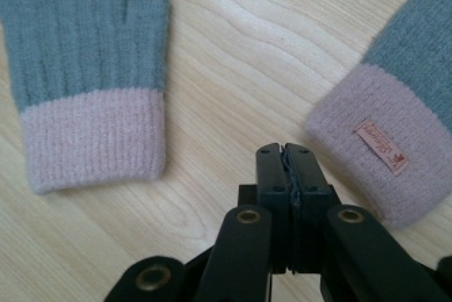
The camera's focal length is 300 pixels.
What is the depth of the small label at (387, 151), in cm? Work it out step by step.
Actual size ≈ 3.1 cm
Edges: (361, 123), (403, 169)
Size in the image = sqrt((403 - 361)^2 + (169 - 123)^2) = 62 px
Distance = focal length * actual size / size in the image = 300 * 3.1 / 62 = 15.0 cm
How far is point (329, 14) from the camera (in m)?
0.181
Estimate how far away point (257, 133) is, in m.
0.174
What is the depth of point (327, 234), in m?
0.068
